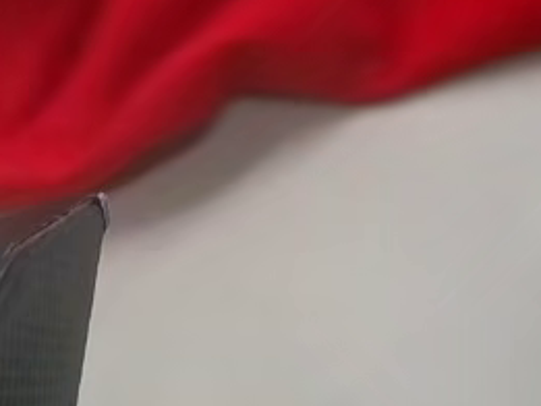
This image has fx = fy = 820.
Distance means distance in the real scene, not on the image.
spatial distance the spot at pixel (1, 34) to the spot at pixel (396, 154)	4 in
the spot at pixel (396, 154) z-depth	6 in
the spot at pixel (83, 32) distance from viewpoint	8 in
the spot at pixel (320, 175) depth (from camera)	7 in
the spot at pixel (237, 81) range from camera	7 in
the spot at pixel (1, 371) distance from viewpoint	3 in
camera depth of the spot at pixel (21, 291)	3 in
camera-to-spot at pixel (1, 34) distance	8 in
